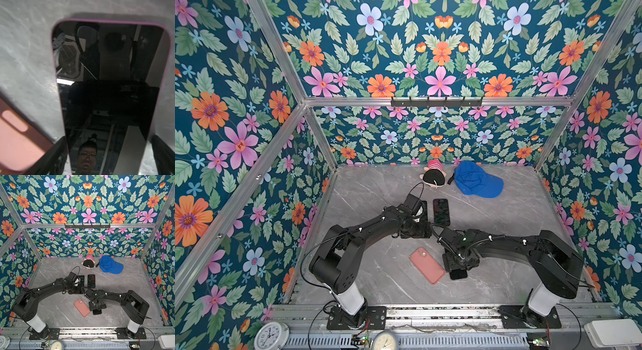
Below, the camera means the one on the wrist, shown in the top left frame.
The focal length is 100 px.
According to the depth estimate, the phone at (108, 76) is 6.9 centimetres from the camera.
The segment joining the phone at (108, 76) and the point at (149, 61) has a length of 3.0 centimetres.
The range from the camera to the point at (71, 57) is 7.2 centimetres.
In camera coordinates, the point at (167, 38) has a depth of 5.3 centimetres.
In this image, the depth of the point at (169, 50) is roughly 5.5 centimetres.
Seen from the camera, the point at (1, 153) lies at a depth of 13.1 centimetres.
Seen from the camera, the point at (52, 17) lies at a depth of 6.6 centimetres.
